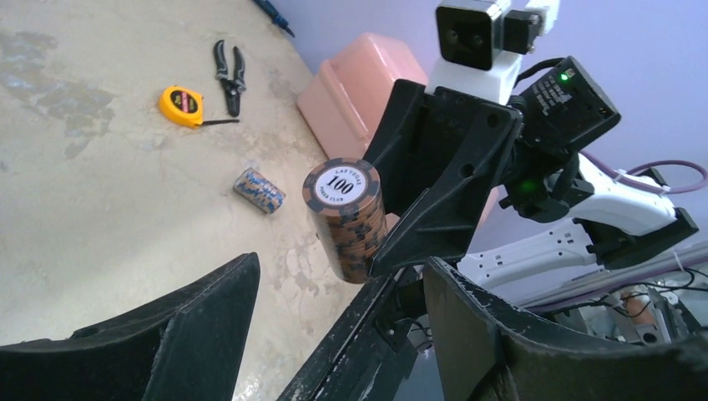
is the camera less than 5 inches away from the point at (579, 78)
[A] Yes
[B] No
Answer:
B
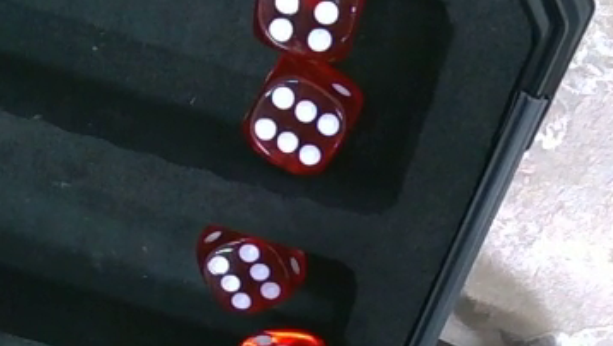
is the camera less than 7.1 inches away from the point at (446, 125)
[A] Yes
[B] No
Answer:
A
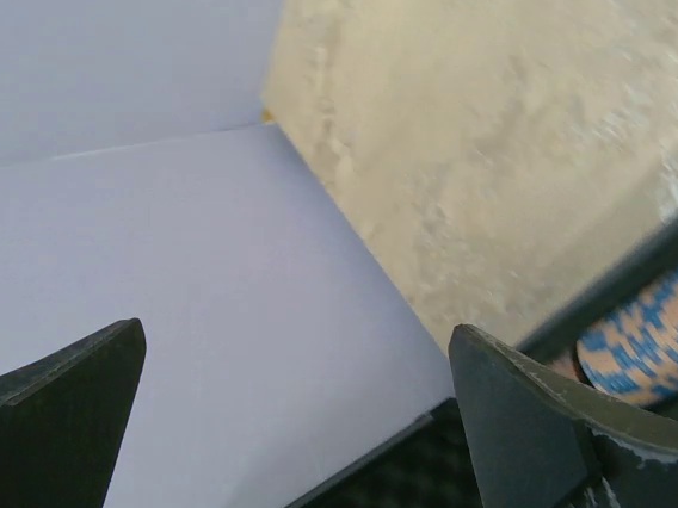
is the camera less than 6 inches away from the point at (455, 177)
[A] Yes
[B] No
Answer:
B
